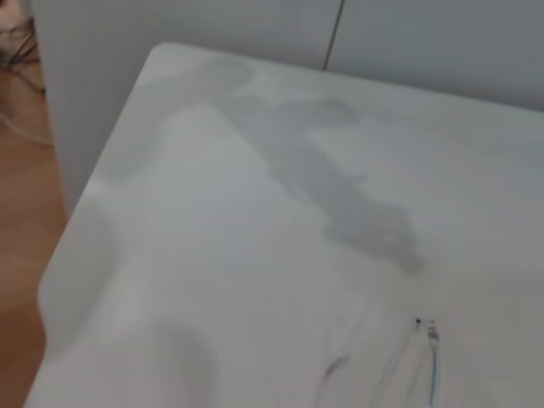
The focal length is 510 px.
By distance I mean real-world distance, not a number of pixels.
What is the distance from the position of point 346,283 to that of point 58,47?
1.858ft

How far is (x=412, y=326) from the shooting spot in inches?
15.72

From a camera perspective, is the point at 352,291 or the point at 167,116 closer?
the point at 352,291

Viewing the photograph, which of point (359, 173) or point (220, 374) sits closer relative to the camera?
point (220, 374)

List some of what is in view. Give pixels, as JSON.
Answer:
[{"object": "clear glasses", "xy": [432, 363]}]

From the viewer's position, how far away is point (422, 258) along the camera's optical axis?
454 mm

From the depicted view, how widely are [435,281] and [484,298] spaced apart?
0.140ft

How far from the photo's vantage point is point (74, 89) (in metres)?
0.79

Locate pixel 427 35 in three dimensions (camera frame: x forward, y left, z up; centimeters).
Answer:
(68.5, -19.7, 22.5)

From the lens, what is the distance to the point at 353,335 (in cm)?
38.2

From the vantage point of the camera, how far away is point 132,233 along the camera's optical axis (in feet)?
1.34

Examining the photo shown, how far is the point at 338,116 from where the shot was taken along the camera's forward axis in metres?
0.59

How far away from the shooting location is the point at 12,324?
114.6 cm

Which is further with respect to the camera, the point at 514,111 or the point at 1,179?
the point at 1,179

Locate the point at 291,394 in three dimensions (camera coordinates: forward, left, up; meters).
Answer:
(0.341, -0.009, -0.125)

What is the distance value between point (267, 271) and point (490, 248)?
0.22 metres

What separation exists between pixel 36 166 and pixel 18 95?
435 mm

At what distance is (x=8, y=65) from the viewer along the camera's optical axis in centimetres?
193.4
